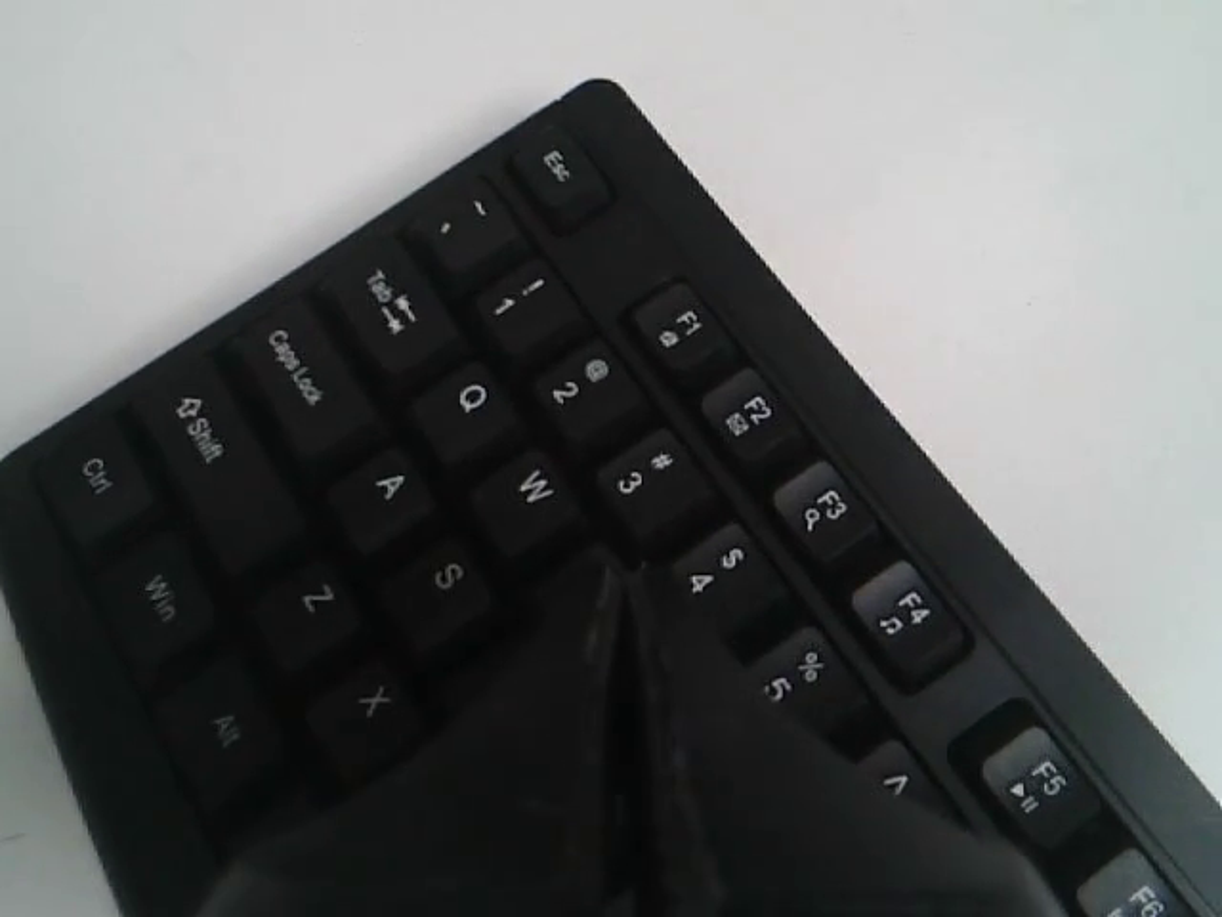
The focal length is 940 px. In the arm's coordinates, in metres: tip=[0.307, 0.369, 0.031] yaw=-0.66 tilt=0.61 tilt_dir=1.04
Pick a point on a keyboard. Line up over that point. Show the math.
Keyboard: at (281, 553)
Where the gripper would land: (630, 681)
Error right in the picture ≈ -0.057 m
Error up in the picture ≈ 0.019 m
Picture right, in the arm's axes = (cos(yaw), sin(yaw)) = (cos(-0.66), sin(-0.66)) = (0.790, -0.613)
Picture up, in the arm's axes = (-sin(yaw), cos(yaw)) = (0.613, 0.790)
Move = error right × picture right + error up × picture up = -0.057 × (0.790, -0.613) + 0.019 × (0.613, 0.790) = (-0.033, 0.050) m
New position = tip + move = (0.307, 0.369) + (-0.033, 0.050) = (0.274, 0.419) m
Length of the move = √((-0.033)² + 0.050²) = 0.060 m
Lined up before the move (within 0.02 m)? 0.060 ≥ 0.02, so no
